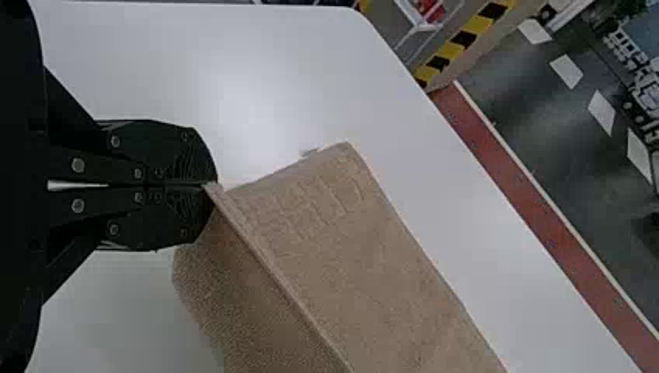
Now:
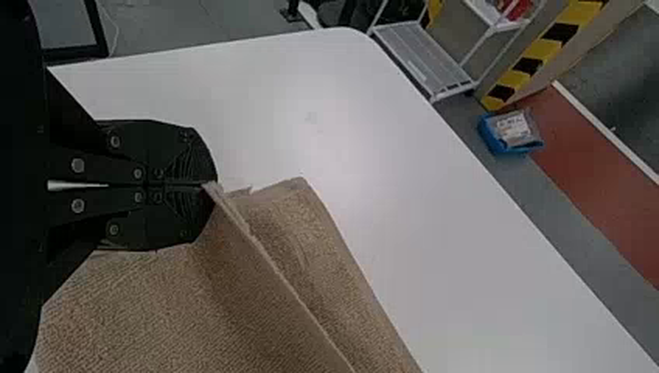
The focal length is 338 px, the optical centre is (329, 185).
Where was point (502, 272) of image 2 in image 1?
[455, 172]
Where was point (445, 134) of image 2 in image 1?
[417, 90]
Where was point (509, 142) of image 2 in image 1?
hidden
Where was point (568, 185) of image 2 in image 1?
hidden
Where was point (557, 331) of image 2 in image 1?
[483, 205]
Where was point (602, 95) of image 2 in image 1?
[486, 96]
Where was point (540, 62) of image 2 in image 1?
[447, 62]
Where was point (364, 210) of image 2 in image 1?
[381, 127]
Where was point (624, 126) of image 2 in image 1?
[501, 122]
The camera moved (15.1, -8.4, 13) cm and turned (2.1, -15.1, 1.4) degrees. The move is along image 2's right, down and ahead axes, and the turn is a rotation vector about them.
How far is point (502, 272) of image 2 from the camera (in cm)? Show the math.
Match in image 1: (455, 172)
Lens distortion: small
Without the rotation = (455, 172) rotated by (-2.1, 15.1, -1.4) degrees = (570, 179)
Disparity in y = 179 − 272 = -93 px
Pixels from centre = 179 − 185 = -6 px
Depth = (focal length × move down − pixels from centre × move ahead) / disparity = (338 × (-8.4) − (-6) × 13) / (-93) = (-2839.2 − (-78)) / (-93) = -2761.2 / (-93) = 29.7 cm
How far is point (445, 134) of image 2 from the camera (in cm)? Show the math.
Match in image 1: (417, 90)
Lens distortion: small
Without the rotation = (417, 90) rotated by (-2.1, 15.1, -1.4) degrees = (518, 90)
Disparity in x = 518 − 445 = 73 px
Pixels from centre = 518 − 329 = 189 px
Depth = (focal length × move right − pixels from centre × move ahead) / disparity = (338 × 15.1 − 189 × 13) / 73 = (5103.8 − 2457) / 73 = 2646.8 / 73 = 36.3 cm
